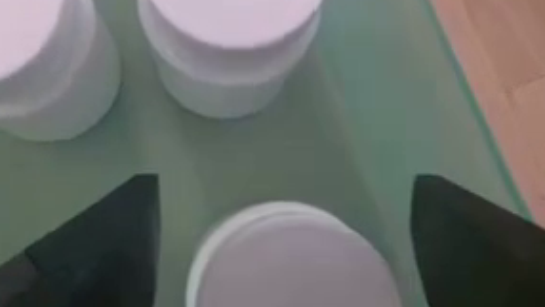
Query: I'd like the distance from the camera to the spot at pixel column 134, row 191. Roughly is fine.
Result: 10 centimetres
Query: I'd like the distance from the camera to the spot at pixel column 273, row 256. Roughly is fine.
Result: 10 centimetres
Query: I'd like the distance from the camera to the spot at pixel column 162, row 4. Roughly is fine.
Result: 10 centimetres
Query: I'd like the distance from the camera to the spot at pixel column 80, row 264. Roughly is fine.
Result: 7 centimetres
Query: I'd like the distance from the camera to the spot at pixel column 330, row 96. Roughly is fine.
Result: 17 centimetres
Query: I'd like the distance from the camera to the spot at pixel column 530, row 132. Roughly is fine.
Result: 18 centimetres
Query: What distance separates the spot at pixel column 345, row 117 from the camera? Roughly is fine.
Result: 17 centimetres
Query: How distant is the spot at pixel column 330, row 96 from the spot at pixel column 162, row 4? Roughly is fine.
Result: 8 centimetres
